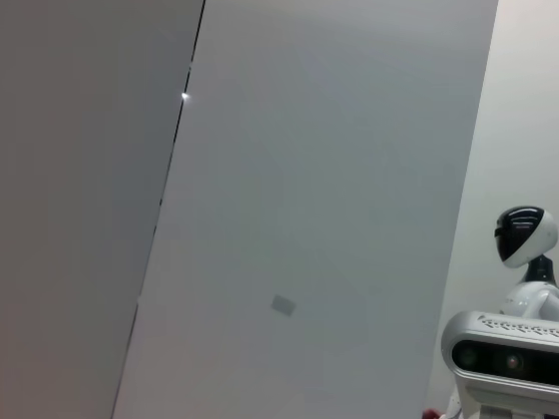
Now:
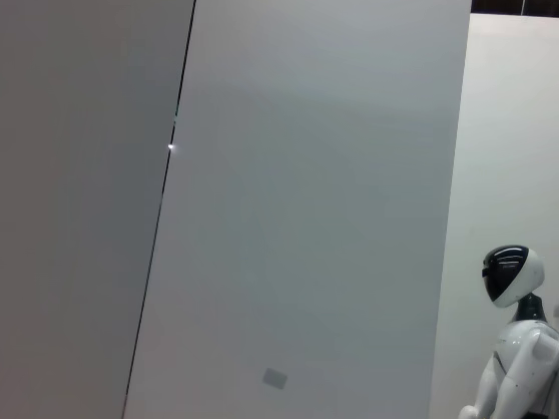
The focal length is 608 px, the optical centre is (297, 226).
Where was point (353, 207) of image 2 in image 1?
[371, 140]
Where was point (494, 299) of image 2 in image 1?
[504, 259]
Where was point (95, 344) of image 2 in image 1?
[107, 257]
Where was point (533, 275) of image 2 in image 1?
[546, 236]
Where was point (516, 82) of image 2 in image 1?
[545, 43]
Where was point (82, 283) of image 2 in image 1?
[96, 193]
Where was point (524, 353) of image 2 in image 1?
[530, 313]
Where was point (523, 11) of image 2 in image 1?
out of view
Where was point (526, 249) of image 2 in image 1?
[541, 210]
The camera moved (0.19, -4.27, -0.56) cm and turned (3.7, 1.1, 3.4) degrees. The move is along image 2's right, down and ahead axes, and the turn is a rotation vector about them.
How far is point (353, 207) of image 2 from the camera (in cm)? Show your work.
Same point in image 1: (371, 140)
Lens distortion: small
Without the rotation = (371, 140) rotated by (-3.7, -1.1, -3.4) degrees = (355, 176)
Disparity in y = 176 − 207 = -31 px
Pixels from centre = 176 − 226 = -50 px
Depth = (focal length × move down − pixels from centre × move ahead) ÷ disparity = (608 × (-4.27) − (-50) × (-0.56)) ÷ (-31) = (-2596.16 − 28) ÷ (-31) = -2624.16 ÷ (-31) = 84.7 cm
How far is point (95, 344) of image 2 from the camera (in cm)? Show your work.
Same point in image 1: (107, 257)
Lens distortion: small
Without the rotation = (107, 257) rotated by (-3.7, -1.1, -3.4) degrees = (96, 309)
Disparity in y = 309 − 344 = -35 px
Pixels from centre = 309 − 226 = 83 px
Depth = (focal length × move down − pixels from centre × move ahead) ÷ disparity = (608 × (-4.27) − 83 × (-0.56)) ÷ (-35) = (-2596.16 − (-46.48)) ÷ (-35) = -2549.68 ÷ (-35) = 72.8 cm
